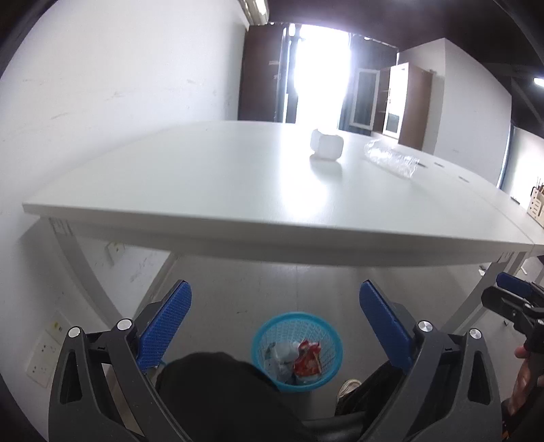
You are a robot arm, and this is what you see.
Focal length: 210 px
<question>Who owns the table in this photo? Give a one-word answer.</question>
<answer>Unknown</answer>
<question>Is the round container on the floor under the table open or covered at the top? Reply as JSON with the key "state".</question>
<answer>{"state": "open"}</answer>
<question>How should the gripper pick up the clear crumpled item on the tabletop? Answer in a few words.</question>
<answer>Pinch it gently from the sides.</answer>
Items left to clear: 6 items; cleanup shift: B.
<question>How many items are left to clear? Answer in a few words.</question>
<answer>6 items</answer>
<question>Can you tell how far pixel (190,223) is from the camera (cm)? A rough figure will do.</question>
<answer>about 18 cm</answer>
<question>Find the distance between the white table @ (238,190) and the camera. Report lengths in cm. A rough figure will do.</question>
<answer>about 24 cm</answer>
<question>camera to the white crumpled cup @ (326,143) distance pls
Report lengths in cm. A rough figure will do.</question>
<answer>about 39 cm</answer>
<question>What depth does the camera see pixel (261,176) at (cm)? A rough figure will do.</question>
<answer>about 28 cm</answer>
